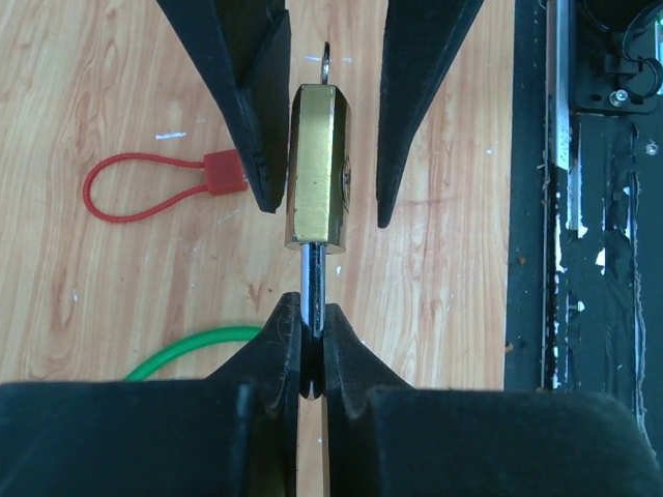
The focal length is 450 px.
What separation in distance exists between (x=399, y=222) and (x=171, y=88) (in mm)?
233

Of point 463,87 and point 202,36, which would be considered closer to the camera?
point 202,36

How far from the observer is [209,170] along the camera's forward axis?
36.1 cm

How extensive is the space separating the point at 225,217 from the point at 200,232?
0.024 metres

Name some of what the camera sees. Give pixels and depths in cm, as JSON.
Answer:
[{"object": "red loop tag", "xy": [148, 185], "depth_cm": 37.6}, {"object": "brass padlock", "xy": [317, 170], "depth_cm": 10.8}]

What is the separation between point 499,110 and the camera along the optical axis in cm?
39.3

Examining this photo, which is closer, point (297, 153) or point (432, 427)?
point (432, 427)

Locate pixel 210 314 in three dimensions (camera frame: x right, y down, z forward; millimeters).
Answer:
(-98, 53, 358)

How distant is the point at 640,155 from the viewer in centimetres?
38.6

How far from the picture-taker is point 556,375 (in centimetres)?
35.5

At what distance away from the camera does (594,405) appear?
0.035 metres

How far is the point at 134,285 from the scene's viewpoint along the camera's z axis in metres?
0.361

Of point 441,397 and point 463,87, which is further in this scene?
point 463,87

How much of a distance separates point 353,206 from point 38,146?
0.280 metres

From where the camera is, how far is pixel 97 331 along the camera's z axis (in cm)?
35.3

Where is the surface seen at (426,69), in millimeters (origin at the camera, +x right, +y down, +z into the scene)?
(20, -39, 98)

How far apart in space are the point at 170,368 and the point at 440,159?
281 millimetres

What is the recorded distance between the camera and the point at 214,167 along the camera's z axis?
0.362 m
